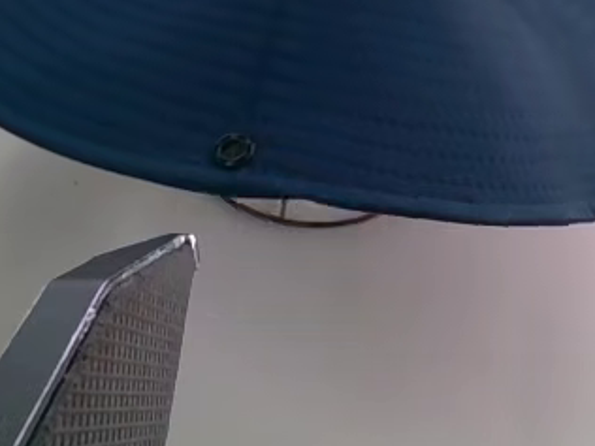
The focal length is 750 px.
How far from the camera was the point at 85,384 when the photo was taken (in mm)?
70

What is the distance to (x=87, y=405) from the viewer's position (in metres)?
0.070

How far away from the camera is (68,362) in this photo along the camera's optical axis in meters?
0.068

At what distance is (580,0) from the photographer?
221 millimetres

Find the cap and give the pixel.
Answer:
(321, 34)

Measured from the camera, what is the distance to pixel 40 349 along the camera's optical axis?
6.9 centimetres

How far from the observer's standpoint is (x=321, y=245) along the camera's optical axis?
0.360m

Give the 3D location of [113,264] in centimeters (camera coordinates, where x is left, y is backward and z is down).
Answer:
(2.0, -8.5, 0.5)

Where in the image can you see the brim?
(305,138)

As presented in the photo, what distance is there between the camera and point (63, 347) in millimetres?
69

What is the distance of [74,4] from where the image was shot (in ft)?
0.601
